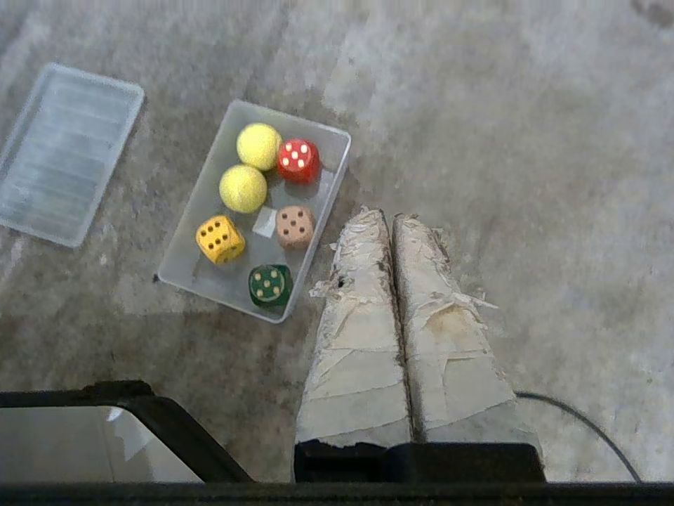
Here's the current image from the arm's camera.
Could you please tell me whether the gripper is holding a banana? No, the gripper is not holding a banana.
What is the depth value of pixel (229, 474) (cm)? Answer in JSON. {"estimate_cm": 42.4}
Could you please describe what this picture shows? A gripper with two fingers wrapped in worn, pale tape is above a grey floor, near a clear plastic container holding colourful dice and two yellow balls, with another translucent plastic piece lying to the left.
Distance of pixel (639, 477) from the lens (cm)? Answer in JSON. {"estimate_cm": 56.5}
How far away does the box at (200, 260) sit from the point where this was shot (cm)? Answer in JSON. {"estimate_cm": 67.2}
